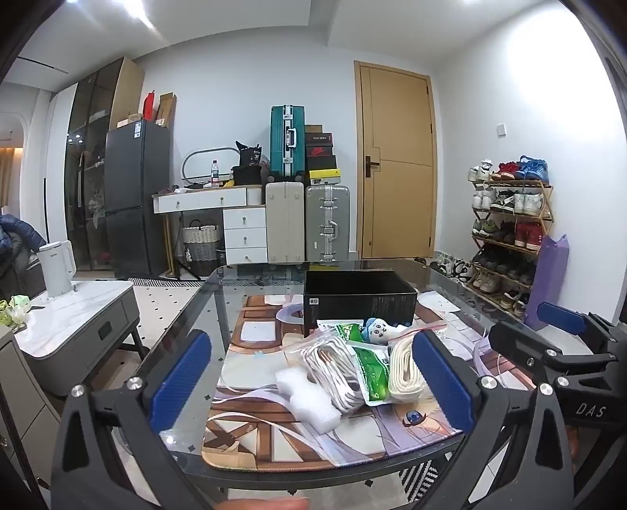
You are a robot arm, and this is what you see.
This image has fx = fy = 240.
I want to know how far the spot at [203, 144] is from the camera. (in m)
Close to 1.998 m.

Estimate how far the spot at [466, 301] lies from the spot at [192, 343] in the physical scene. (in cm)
Just about 55.9 cm.

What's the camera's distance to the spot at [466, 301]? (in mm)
Approximately 468 mm.

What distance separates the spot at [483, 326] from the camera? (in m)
Somewhere near 0.357 m.

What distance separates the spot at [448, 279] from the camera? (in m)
Approximately 0.623 m.

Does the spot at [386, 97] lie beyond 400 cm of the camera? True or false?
False

